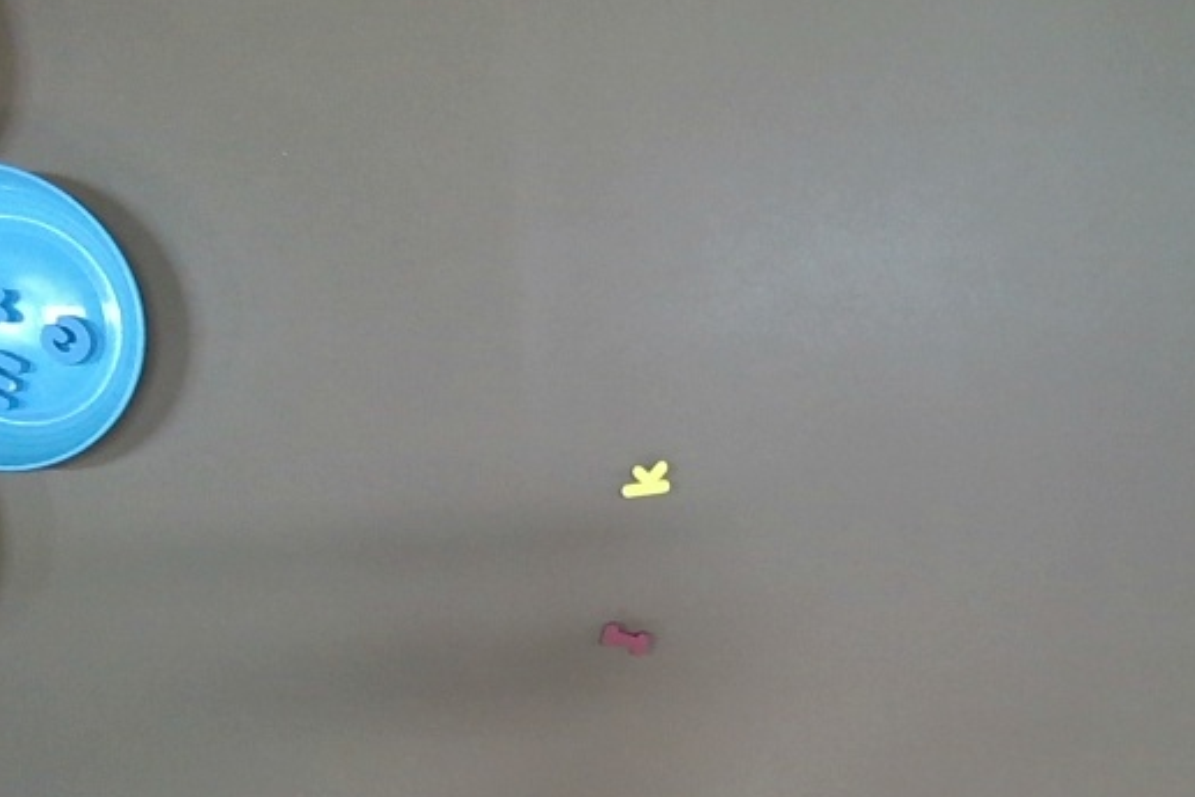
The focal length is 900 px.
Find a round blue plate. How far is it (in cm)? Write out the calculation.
Pixel: (47, 293)
Endpoints: (52, 186), (52, 464)
Span in pixels = 464 - 186 = 278 px
Physical span ≈ 18.2 cm
Depth = focal length · physical span / span in pixels = 900 · 18.2 / 278 = 58.9 cm
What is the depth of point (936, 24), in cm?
58.3
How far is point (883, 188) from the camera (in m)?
0.60
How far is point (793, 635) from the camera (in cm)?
65.3
